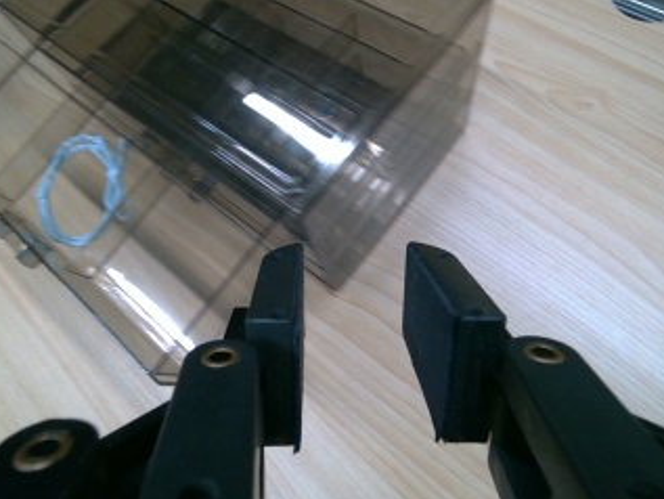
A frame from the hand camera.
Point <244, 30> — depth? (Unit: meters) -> 0.341 meters.
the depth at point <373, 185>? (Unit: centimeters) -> 21.3 centimeters.
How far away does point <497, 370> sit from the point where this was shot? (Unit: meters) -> 0.074 meters.
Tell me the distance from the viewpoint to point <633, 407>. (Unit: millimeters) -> 225 millimeters.
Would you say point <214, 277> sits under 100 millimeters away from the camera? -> No.
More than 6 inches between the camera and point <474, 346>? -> No.
